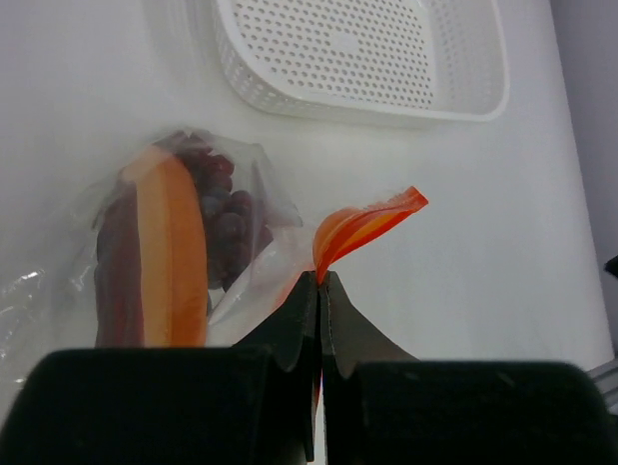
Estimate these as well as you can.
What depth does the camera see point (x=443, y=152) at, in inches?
Roughly 19.9 inches.
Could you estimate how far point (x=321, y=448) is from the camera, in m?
0.111 metres, roughly.
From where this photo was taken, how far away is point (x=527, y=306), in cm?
Roughly 54.6 centimetres.
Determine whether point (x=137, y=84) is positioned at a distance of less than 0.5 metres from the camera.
yep
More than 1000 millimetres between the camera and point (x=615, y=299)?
nope
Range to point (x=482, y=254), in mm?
515 millimetres from the camera.
